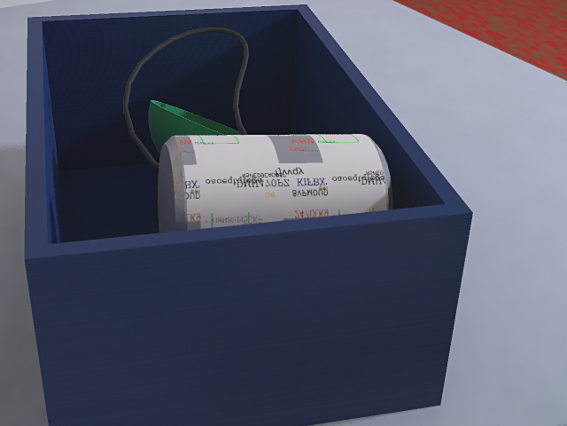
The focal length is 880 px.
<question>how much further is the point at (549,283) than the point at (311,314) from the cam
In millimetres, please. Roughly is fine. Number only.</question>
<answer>152</answer>
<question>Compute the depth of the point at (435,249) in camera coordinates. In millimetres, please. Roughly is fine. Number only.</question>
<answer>414</answer>
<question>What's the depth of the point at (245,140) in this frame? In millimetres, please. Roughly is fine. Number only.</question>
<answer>442</answer>
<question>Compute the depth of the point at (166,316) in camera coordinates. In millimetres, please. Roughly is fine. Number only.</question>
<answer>397</answer>
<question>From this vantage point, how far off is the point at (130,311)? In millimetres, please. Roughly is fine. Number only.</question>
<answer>391</answer>
